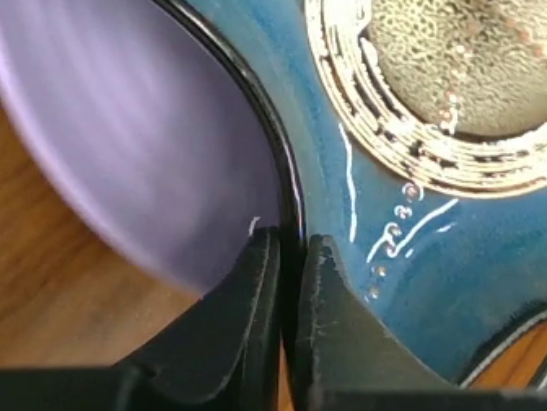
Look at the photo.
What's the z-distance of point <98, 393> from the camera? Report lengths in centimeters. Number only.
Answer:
3.5
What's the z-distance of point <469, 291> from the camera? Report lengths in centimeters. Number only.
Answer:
16.2
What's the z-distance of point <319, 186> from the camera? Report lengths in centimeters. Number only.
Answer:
15.3
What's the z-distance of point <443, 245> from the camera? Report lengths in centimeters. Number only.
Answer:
16.4
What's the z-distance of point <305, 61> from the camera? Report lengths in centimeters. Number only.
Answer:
15.4
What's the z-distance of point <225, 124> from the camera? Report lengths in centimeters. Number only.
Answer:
15.5
